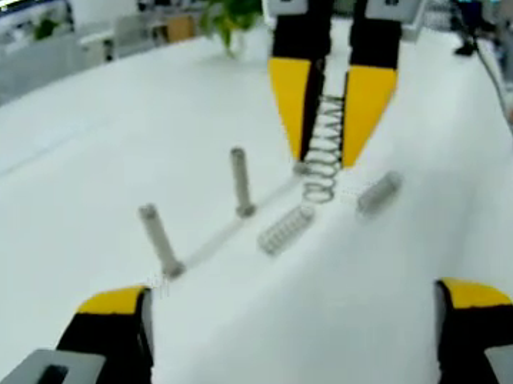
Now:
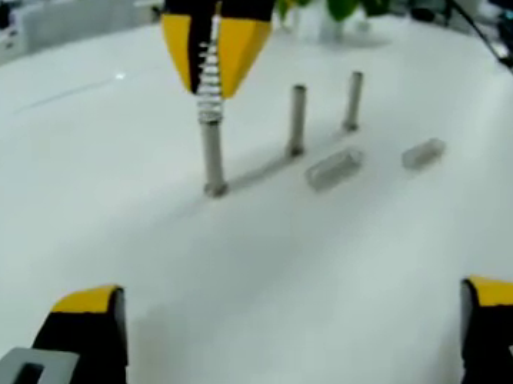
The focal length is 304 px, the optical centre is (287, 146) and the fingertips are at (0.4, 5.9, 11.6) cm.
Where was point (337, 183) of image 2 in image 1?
[291, 244]
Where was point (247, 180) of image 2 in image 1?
[202, 254]
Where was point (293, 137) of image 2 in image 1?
[240, 203]
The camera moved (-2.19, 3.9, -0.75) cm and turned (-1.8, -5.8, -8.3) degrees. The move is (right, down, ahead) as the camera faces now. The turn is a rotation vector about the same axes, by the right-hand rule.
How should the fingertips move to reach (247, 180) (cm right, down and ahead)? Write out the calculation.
Same point in image 1: (202, 254)
Lens distortion: too large to triangulate
Depth by eye ≈ 22.1 cm
Right of the camera = (x − centre x) × depth / focal length = (247 − 287) × 22.1 / 304 = -2.9 cm
Down from the camera = (y − centre y) × depth / focal length = (180 − 146) × 22.1 / 304 = 2.5 cm
Offset = (right, down, depth) − fingertips = (-2.9, 2.5, 22.1) − (0.4, 5.9, 11.6) = (-3.3, -3.4, 10.5) cm
If I closed now, would that point be between the fingertips? no
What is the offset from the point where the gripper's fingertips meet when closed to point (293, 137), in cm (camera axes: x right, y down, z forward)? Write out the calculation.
Same point in image 1: (240, 203)
Lens distortion: small
Without the rotation = (240, 203) rotated by (1.8, 5.8, 8.3) degrees = (264, 188)
Parallax in y = 188 − 137 = 51 px
Pixels from centre = 188 − 146 = 42 px
Depth = (focal length × move down − pixels from centre × move ahead) / parallax = (304 × 3.9 − 42 × (-0.75)) / 51 = (1185.6 − (-31.5)) / 51 = 1217.1 / 51 = 23.9 cm
Right of the camera = (x − centre x) × depth / focal length = (293 − 287) × 23.9 / 304 = 0.5 cm
Down from the camera = (y − centre y) × depth / focal length = (137 − 146) × 23.9 / 304 = -0.7 cm
Offset = (right, down, depth) − fingertips = (0.5, -0.7, 23.9) − (0.4, 5.9, 11.6) = (0.1, -6.6, 12.3) cm
If I closed now, would that point be between the fingertips? no
